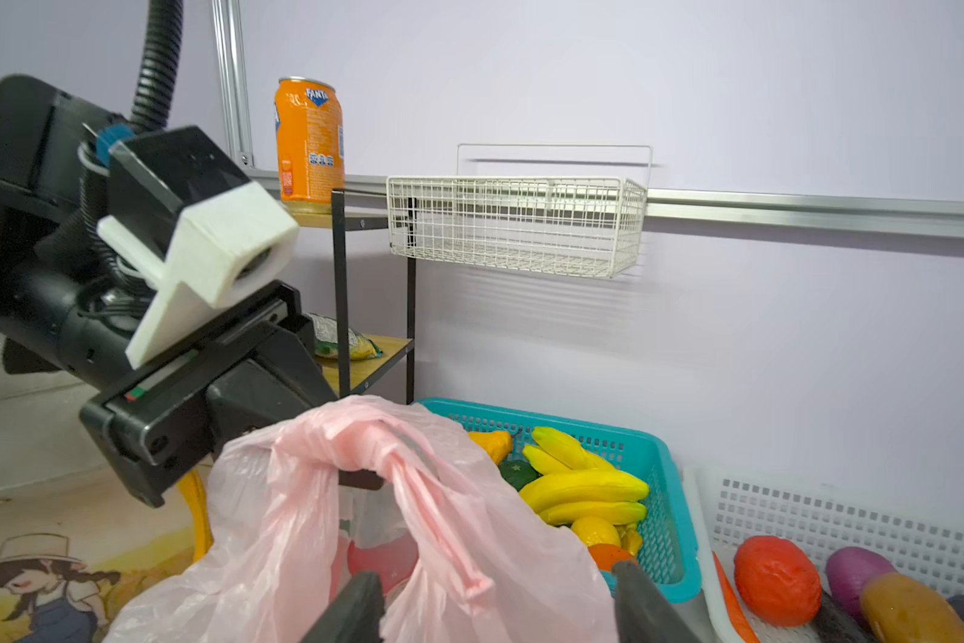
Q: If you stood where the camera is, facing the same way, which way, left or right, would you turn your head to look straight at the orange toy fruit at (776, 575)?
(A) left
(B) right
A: (B)
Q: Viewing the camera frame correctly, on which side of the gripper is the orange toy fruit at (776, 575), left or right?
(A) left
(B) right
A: (B)
